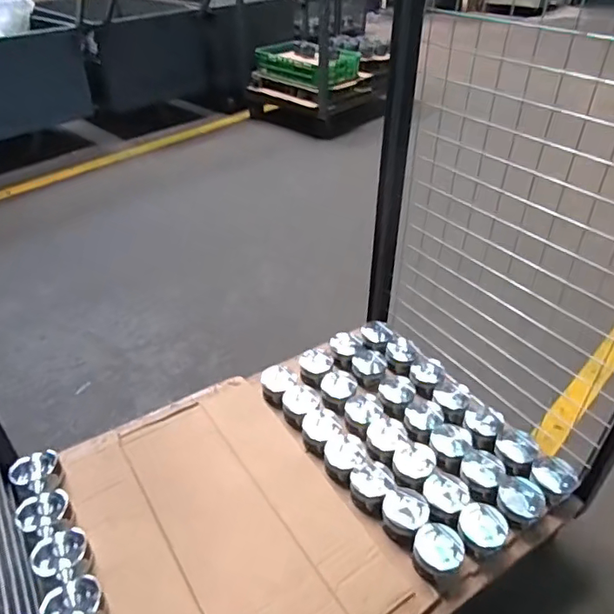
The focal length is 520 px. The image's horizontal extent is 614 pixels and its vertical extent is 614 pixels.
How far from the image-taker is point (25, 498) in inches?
37.59

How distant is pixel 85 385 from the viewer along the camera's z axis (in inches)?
63.81

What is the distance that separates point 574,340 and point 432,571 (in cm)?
52.6

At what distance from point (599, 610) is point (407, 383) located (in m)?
0.580

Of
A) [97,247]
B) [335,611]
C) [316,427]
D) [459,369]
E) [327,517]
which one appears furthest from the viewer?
[97,247]

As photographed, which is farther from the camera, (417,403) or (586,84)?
(417,403)

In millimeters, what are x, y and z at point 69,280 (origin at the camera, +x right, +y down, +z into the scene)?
(-943, -105, 2048)

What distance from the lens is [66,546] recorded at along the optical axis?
0.872 metres

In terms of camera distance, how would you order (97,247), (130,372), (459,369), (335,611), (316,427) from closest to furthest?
(335,611) → (316,427) → (459,369) → (130,372) → (97,247)

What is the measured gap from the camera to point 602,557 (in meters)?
1.069

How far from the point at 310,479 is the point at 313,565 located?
16.6cm

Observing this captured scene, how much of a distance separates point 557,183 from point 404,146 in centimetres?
37.6

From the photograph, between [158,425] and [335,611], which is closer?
[335,611]

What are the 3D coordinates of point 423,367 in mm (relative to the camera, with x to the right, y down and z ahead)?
(291, 150, 1283)

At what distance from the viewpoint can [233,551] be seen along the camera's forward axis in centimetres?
89.6

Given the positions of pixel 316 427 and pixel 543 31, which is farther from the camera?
pixel 316 427

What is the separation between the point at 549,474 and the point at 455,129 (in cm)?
72.2

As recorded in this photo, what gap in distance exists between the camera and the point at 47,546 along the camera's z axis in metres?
0.867

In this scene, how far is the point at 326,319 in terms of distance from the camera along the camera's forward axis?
1.845 m

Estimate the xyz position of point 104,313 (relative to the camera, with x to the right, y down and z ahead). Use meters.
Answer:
(-0.753, 0.024, 1.924)

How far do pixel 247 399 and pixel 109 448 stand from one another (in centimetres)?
30.6

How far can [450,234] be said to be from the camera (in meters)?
1.159

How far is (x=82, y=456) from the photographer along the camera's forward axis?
1052 millimetres
